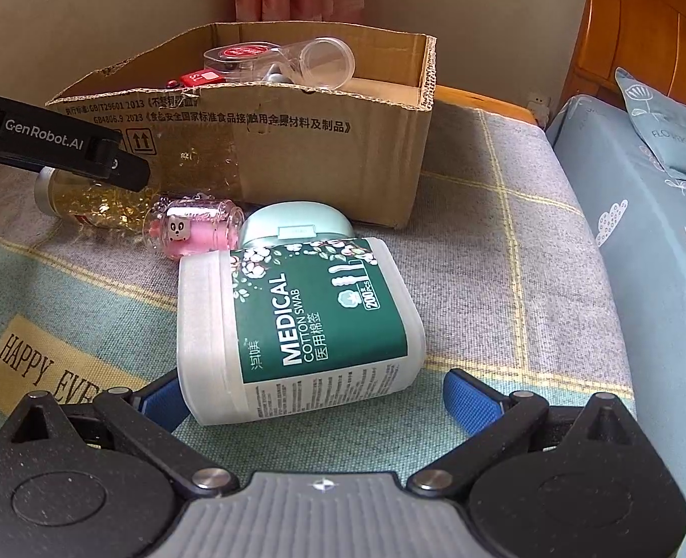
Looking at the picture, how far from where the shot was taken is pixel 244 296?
0.126m

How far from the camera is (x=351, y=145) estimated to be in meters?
0.176

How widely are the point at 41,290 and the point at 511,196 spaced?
32.4 cm

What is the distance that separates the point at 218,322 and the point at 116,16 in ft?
1.759

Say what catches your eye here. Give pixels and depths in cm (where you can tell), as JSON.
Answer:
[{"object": "pillow", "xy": [678, 135]}, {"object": "bed cover", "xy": [512, 220], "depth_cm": 23.5}]

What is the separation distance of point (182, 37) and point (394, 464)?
0.407 meters

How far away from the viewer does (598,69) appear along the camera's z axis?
2.730ft

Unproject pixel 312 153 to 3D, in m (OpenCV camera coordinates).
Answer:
(-0.015, -0.064, 0.183)

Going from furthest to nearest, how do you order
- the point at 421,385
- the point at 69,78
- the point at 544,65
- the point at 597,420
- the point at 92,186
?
the point at 544,65, the point at 69,78, the point at 92,186, the point at 421,385, the point at 597,420

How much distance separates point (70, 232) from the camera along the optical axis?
0.205 metres

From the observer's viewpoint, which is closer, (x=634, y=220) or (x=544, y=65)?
(x=634, y=220)

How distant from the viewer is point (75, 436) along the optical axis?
0.059m

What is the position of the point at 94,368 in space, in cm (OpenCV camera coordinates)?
(-11.5, 4.2, 14.3)

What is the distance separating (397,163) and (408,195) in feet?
0.068

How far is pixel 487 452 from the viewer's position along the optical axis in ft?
0.212

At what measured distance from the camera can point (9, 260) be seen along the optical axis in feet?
0.602

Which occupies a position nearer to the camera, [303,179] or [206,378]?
[206,378]

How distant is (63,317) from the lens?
0.160 metres
